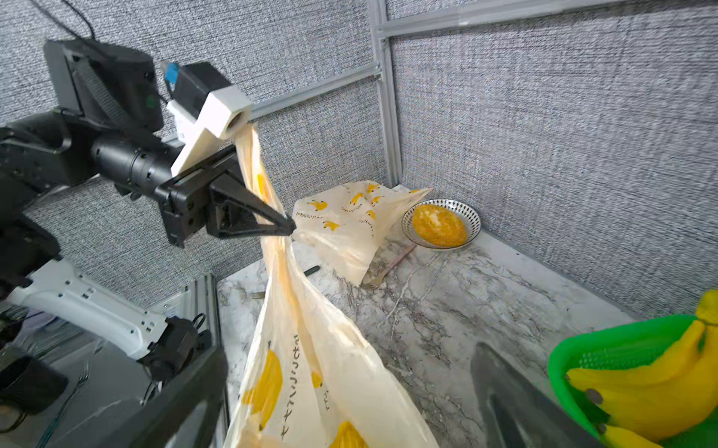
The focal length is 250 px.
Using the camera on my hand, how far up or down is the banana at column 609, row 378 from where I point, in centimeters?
23.4 centimeters down
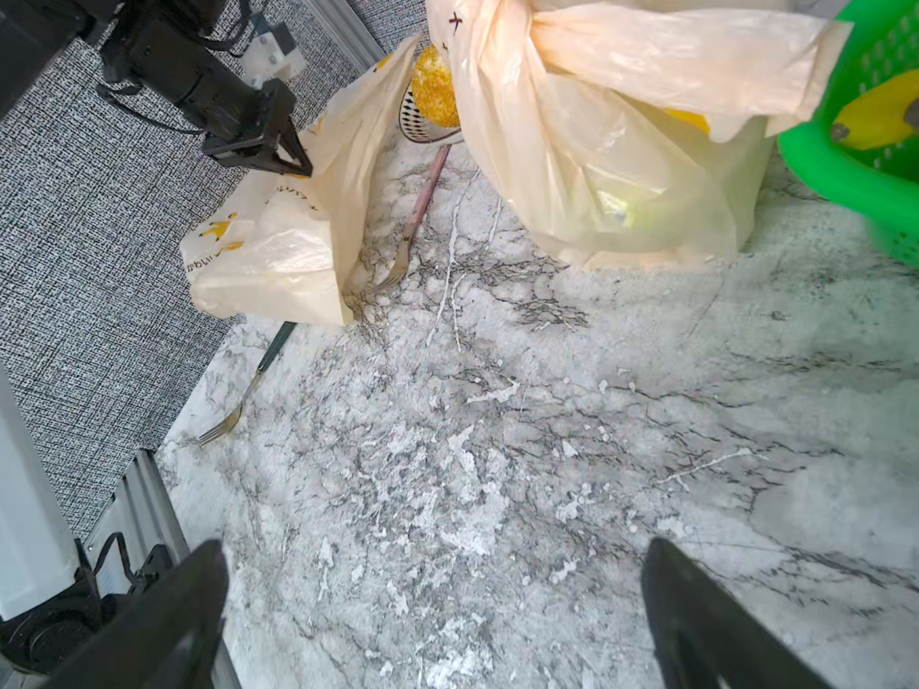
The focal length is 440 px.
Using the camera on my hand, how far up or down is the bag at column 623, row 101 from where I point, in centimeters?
8.1 centimeters up
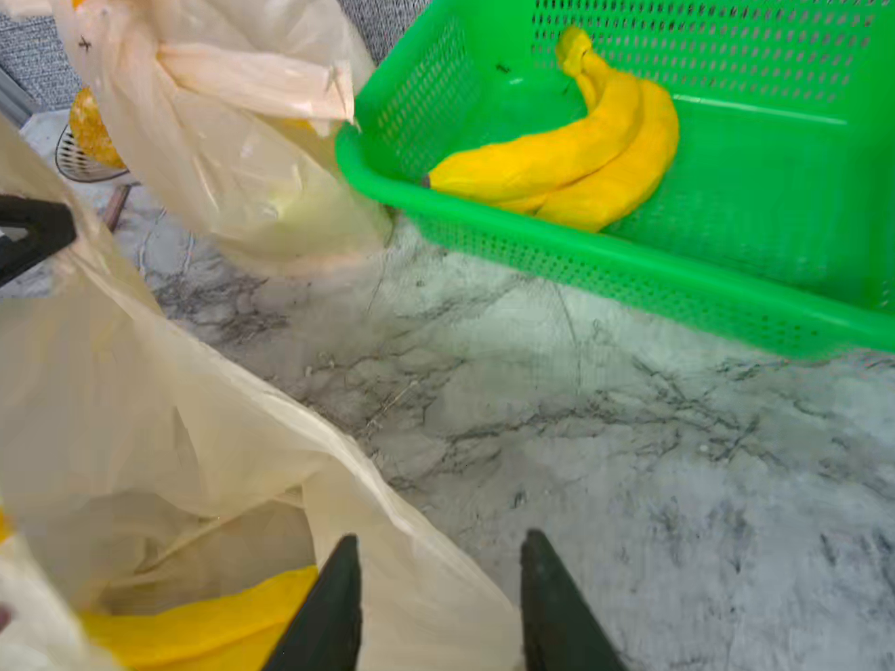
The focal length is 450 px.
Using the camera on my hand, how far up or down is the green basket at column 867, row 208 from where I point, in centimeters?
0.3 centimeters up
